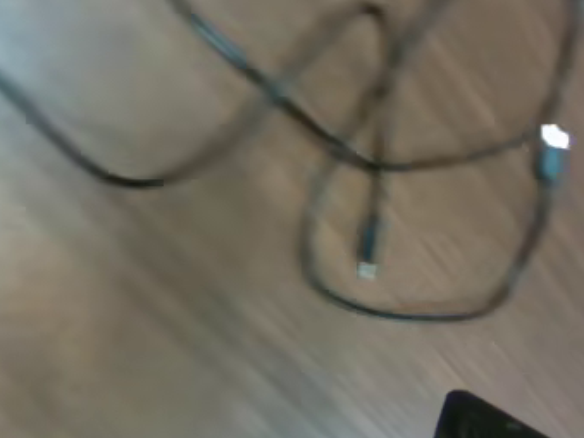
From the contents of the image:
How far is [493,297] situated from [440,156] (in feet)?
0.264

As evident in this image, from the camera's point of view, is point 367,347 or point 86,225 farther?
point 367,347

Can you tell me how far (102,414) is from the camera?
231mm

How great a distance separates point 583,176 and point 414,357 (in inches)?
5.06

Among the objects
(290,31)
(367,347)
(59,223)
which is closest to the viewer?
(59,223)

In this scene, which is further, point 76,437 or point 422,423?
point 422,423

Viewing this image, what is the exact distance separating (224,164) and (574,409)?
0.806ft

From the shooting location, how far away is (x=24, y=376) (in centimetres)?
21.5

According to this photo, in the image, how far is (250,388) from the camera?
0.845 feet

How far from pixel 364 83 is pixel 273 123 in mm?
47

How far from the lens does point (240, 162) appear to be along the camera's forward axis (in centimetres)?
24.0

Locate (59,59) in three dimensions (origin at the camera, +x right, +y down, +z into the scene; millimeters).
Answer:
(-90, -62, 204)

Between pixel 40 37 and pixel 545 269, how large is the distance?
27.0 centimetres

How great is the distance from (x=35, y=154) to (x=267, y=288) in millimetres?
116

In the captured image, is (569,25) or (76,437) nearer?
(76,437)

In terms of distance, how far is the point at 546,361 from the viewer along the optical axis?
1.069 ft

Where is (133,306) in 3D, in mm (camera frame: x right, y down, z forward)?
(-67, 37, 230)

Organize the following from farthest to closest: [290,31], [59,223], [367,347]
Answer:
[367,347] > [290,31] > [59,223]

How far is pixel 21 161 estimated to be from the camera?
203 millimetres

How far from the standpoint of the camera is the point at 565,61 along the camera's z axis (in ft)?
0.984

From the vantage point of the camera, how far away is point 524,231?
0.306 metres

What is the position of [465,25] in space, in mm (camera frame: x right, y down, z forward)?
(78, -90, 274)

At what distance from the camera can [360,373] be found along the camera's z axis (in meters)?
0.280
